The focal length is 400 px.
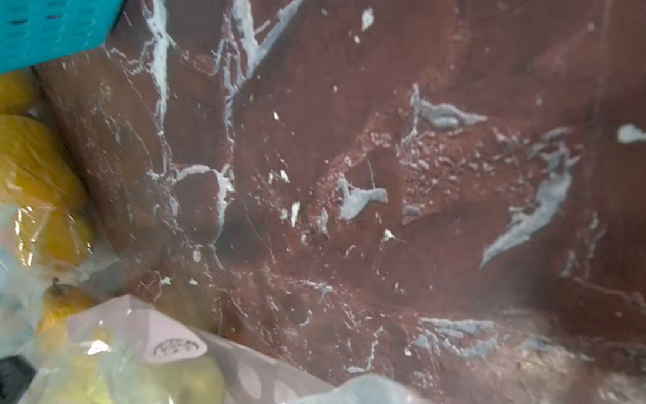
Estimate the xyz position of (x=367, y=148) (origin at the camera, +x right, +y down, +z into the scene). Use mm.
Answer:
(15, -15, 129)

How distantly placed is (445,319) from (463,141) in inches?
2.08

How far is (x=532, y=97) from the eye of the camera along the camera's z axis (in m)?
0.085

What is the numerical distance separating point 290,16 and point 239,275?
5.13 inches

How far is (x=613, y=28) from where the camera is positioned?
0.230ft

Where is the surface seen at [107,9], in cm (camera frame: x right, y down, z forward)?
(-10.0, -8.5, 23.2)

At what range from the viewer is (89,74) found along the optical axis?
0.320m

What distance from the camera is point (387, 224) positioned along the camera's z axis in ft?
0.427

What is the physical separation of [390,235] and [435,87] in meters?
0.047

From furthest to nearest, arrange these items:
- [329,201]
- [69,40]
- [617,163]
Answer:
[69,40], [329,201], [617,163]

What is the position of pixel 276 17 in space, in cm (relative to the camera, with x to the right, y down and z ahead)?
(-1.3, -5.7, 14.9)

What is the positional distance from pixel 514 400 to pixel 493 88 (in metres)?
0.083

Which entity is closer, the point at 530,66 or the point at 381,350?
the point at 530,66

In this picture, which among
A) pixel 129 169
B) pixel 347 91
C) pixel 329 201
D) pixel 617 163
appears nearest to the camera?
pixel 617 163

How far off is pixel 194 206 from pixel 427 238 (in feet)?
0.541

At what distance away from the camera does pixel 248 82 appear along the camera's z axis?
6.77 inches

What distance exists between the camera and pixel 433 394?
131 mm

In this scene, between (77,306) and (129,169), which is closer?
(129,169)

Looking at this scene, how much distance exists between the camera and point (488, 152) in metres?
0.096

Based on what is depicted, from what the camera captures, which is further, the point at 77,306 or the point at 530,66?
the point at 77,306

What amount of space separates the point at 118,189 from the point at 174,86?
159mm

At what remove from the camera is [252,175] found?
18.9 centimetres

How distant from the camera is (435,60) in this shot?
0.337 feet
